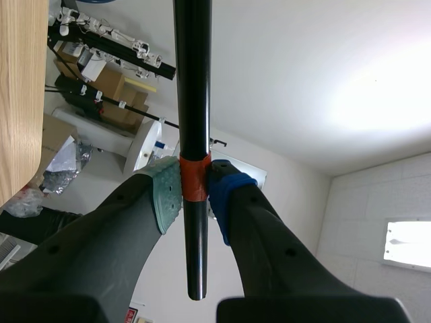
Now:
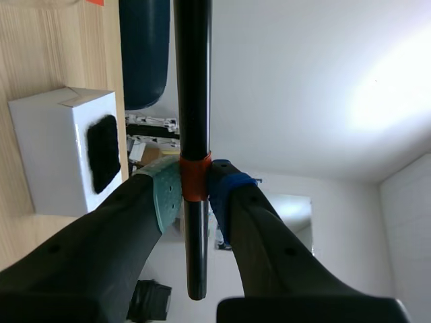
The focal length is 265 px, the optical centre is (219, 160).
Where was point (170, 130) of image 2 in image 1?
[138, 55]
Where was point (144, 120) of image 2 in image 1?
[109, 32]
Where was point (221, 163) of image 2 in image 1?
on the gripper
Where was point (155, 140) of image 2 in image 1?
[119, 62]
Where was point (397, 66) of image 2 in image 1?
[410, 68]
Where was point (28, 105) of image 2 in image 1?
out of view
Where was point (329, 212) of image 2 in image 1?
[280, 191]
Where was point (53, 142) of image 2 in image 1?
out of view
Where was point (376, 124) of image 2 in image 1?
[358, 122]
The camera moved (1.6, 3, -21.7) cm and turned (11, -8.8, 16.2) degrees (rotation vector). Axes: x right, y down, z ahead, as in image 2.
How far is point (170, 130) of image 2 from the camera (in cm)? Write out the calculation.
Same point in image 1: (138, 55)
Lens distortion: small
Corrected for the turn = (138, 55) rotated by (-11, 8.8, -16.2) degrees = (166, 131)
Shift in x = 166 - 170 = -4 px, too small to triangulate
Depth ≈ 192.2 cm
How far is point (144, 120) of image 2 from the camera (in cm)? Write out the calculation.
Same point in image 1: (109, 32)
Lens distortion: small
Corrected for the turn = (109, 32) rotated by (-11, 8.8, -16.2) degrees = (138, 120)
Shift in x = 138 - 144 = -6 px, too small to triangulate
Depth ≈ 190.5 cm
